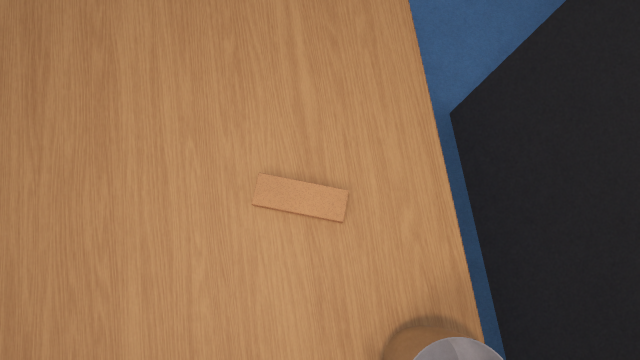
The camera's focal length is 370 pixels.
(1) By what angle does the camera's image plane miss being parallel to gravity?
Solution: 78 deg
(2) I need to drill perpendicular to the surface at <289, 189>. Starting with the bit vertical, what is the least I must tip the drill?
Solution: 0 deg
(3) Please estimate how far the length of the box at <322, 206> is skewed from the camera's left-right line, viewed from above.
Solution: 11 deg
